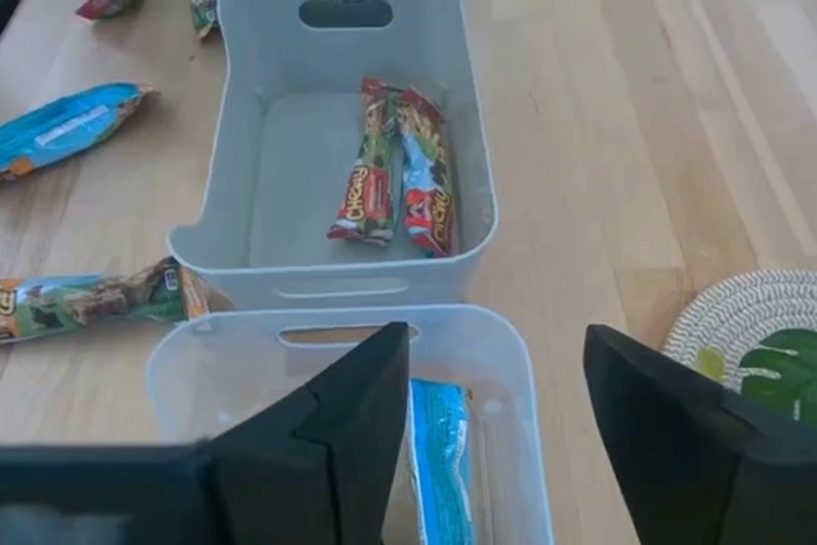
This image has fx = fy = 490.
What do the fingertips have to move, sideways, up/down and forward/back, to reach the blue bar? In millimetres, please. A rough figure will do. Left by 18 millimeters / down by 97 millimeters / forward by 81 millimeters.
